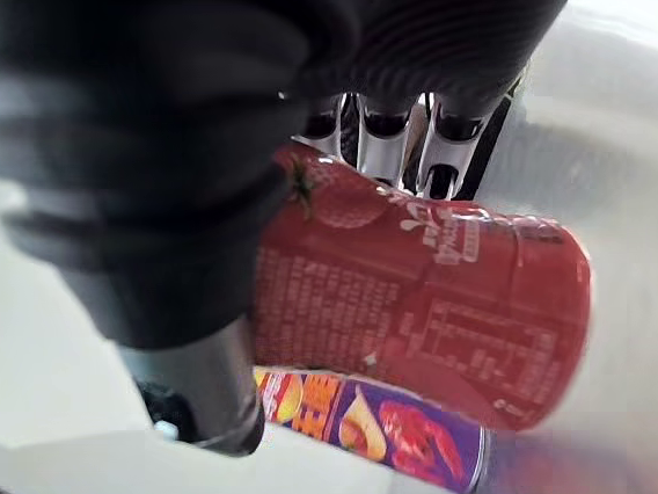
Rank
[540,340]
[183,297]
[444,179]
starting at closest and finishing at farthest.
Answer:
1. [183,297]
2. [540,340]
3. [444,179]

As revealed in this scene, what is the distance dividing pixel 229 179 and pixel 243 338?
1.41 inches

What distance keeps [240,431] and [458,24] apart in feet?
0.315

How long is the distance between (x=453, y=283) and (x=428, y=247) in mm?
11

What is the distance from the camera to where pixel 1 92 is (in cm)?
4.2

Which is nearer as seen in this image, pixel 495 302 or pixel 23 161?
pixel 23 161

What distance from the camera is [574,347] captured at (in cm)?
8.4

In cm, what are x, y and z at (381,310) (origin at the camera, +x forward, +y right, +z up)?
(8.6, 1.3, -1.6)

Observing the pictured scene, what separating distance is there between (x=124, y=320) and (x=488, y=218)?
8.8cm

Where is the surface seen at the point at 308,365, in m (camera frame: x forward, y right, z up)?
(0.091, -0.005, -0.031)

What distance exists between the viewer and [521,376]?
0.282 ft

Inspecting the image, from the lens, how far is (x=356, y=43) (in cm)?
6.3

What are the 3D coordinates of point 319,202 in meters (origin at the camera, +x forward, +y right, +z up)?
(0.087, -0.002, 0.011)

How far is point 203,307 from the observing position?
0.063 m

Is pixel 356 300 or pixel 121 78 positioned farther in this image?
pixel 356 300

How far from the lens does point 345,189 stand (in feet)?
0.297

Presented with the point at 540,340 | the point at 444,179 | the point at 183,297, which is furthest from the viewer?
the point at 444,179

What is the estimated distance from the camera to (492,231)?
0.091 meters

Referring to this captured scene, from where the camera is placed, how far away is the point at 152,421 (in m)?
0.075

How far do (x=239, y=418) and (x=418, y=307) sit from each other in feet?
0.163

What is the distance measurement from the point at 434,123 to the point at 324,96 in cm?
6.5

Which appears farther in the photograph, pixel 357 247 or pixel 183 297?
pixel 357 247

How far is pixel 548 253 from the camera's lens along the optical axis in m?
0.088
